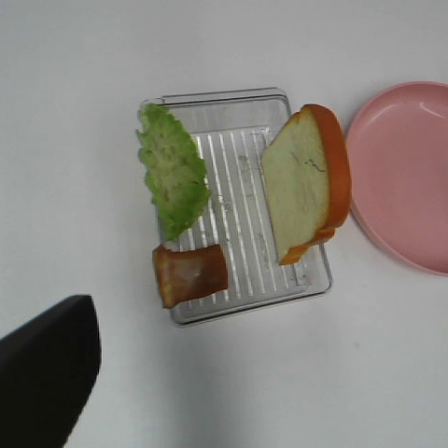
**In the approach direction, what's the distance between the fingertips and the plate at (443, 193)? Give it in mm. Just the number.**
356

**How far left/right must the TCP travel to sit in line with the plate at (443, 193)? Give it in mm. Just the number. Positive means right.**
181

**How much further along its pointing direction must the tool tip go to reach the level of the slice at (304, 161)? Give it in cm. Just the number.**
23.8

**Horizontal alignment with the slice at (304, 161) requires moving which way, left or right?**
right

